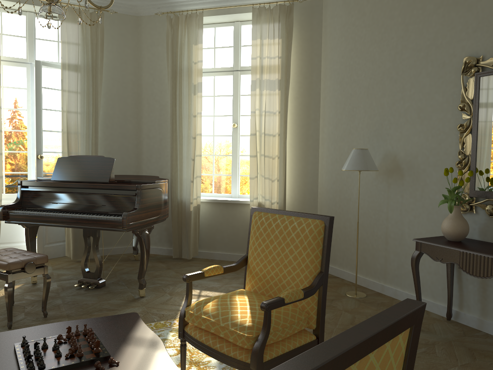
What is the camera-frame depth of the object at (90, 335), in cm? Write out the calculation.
Edge pixels: (91, 328), (88, 343)
Real span parallel to the image plane ~ 7.3 cm
Span in the image = sqrt((91 - 88)**2 + (343 - 328)**2) = 15 px
Focal length ~ 430 px
Distance = focal length * real span / span in the image = 430 * 7.3 / 15 = 209.3 cm
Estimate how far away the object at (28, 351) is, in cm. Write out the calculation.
Edge pixels: (28, 343), (26, 360)
Real span parallel to the image plane ~ 7.6 cm
Span in the image = sqrt((28 - 26)**2 + (360 - 343)**2) = 17 px
Distance = focal length * real span / span in the image = 430 * 7.6 / 17 = 192.2 cm
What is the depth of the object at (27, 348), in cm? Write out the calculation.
Edge pixels: (27, 341), (24, 356)
Real span parallel to the image plane ~ 7.1 cm
Span in the image = sqrt((27 - 24)**2 + (356 - 341)**2) = 15 px
Distance = focal length * real span / span in the image = 430 * 7.1 / 15 = 203.5 cm
